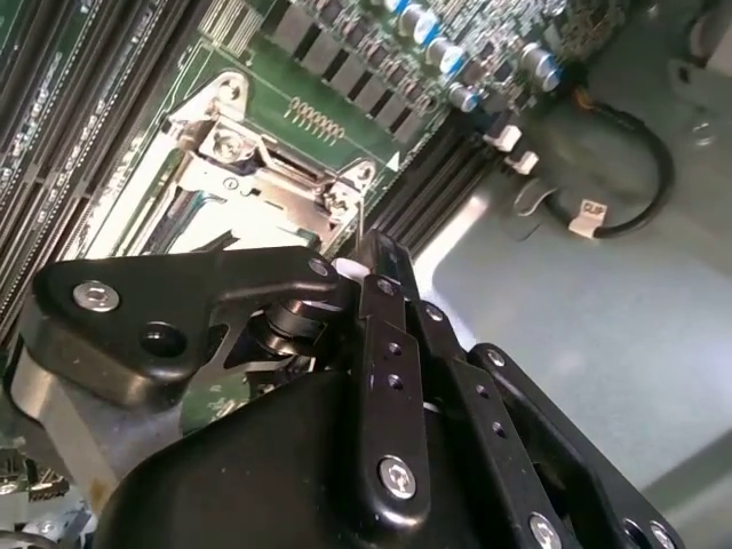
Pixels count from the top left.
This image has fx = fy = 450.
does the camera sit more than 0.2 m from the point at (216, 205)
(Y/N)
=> N
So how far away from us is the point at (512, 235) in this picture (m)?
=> It's 0.193 m away.
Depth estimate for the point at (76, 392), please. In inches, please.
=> The camera is 2.6 in from the point at (76, 392).
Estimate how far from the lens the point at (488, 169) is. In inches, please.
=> I'd say 7.3 in.
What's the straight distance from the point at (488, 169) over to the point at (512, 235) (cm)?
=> Straight line: 3.0 cm.
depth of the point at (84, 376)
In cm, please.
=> It's about 6.5 cm away.
